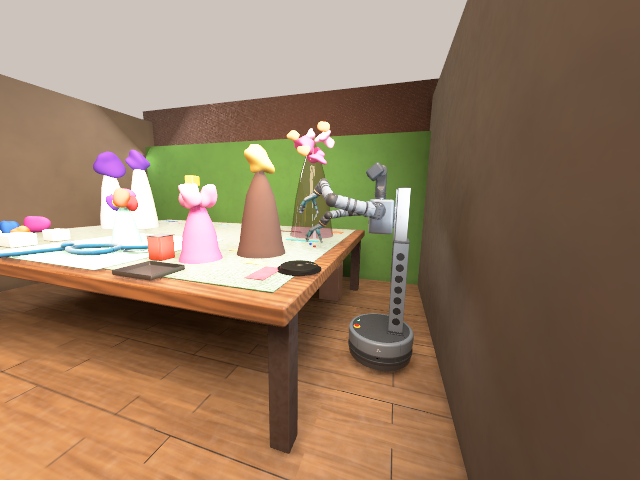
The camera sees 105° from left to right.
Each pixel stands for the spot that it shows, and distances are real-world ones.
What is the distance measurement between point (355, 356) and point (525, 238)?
1.307m

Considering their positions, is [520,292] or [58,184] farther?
[58,184]

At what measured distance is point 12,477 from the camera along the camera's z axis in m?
0.971

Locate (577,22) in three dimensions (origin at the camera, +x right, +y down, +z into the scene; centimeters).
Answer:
(56.8, -48.0, 53.9)

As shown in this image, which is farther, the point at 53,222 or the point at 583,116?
the point at 53,222

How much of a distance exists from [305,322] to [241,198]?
2.422 m

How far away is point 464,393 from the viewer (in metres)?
1.110

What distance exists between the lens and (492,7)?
1093 mm

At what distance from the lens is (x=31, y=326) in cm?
207.4

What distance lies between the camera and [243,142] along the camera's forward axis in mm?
3697

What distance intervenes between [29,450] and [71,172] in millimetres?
3589

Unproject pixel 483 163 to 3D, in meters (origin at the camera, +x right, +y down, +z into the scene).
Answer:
(0.717, -0.335, 1.070)

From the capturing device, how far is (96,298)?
2657 millimetres

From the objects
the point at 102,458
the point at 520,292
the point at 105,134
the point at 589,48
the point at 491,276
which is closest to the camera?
the point at 589,48

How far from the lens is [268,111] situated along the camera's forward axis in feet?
12.119

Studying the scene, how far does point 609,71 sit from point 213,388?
1.932 metres

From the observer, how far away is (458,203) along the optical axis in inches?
56.92

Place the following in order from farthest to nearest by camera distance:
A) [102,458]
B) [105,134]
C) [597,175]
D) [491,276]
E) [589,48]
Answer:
[105,134] > [102,458] > [491,276] > [589,48] > [597,175]

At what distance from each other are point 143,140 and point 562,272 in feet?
17.888

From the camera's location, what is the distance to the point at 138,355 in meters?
1.725

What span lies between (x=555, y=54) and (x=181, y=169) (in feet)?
15.132

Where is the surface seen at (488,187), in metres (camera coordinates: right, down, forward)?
(0.685, -0.213, 0.992)

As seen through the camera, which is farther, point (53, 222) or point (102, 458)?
point (53, 222)
